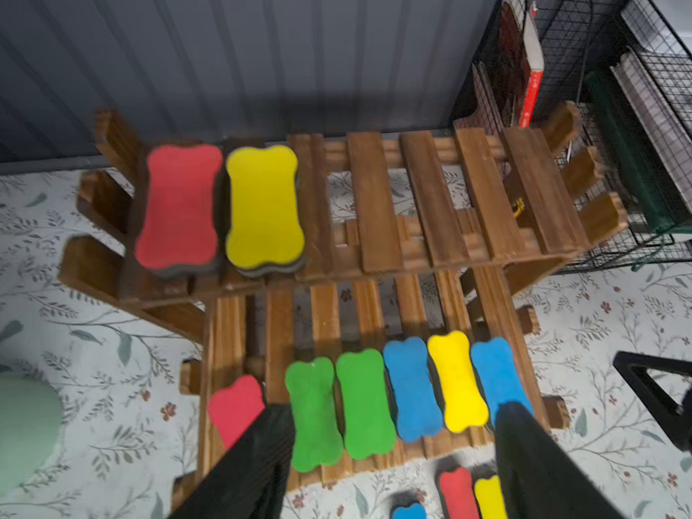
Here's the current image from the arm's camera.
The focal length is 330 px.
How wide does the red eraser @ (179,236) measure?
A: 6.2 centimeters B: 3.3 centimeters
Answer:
B: 3.3 centimeters
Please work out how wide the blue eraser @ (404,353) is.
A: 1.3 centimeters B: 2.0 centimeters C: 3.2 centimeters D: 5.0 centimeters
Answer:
C: 3.2 centimeters
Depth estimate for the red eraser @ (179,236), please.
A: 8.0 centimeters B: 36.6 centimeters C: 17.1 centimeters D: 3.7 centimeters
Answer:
C: 17.1 centimeters
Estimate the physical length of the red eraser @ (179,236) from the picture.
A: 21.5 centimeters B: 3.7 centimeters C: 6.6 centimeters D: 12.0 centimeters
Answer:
C: 6.6 centimeters
